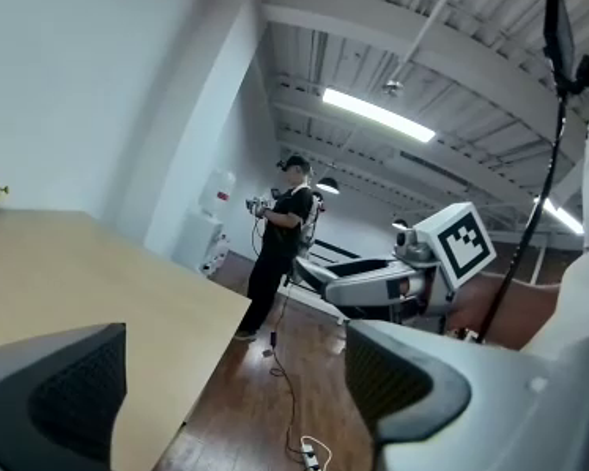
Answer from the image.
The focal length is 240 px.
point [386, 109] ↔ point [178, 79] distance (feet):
6.5
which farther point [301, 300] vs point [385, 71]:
point [301, 300]
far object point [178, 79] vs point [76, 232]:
point [178, 79]
